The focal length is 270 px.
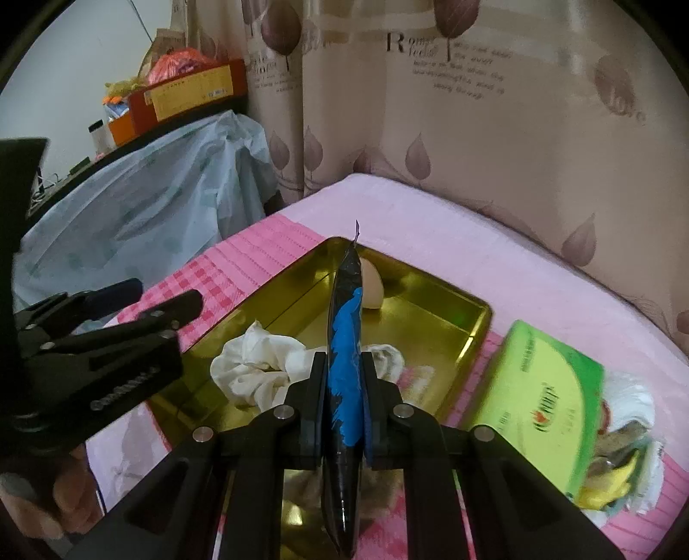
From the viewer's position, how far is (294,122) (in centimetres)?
39.4

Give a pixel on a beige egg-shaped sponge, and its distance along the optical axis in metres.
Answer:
(371,290), 0.244 metres

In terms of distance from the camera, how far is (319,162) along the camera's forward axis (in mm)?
457

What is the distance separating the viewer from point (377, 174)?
0.479m

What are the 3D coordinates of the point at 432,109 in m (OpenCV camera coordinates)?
(0.129, -0.262, 0.309)

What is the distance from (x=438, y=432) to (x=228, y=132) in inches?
31.43

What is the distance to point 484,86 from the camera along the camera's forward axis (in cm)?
23.1

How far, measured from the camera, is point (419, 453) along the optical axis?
0.197 ft

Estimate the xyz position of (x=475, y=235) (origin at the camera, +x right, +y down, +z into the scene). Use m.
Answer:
(0.189, -0.079, 0.348)

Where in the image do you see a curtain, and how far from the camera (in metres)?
(474, 108), 0.264 metres

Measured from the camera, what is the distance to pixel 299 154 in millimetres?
430

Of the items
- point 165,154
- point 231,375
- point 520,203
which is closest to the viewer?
point 231,375

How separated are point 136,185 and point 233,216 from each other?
11.97 inches

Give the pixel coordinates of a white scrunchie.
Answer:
(254, 371)

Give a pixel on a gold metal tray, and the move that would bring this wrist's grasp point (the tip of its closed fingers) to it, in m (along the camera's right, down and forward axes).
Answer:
[435,319], offset (0.090, -0.008, 0.124)

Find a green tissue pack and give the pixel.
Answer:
(547,401)

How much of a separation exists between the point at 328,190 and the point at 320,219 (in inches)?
4.13

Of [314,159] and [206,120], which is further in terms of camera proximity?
[206,120]

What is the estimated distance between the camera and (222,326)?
0.215 m

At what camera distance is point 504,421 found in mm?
118

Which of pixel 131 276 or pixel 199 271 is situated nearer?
pixel 199 271

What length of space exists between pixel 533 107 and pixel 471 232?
207 millimetres
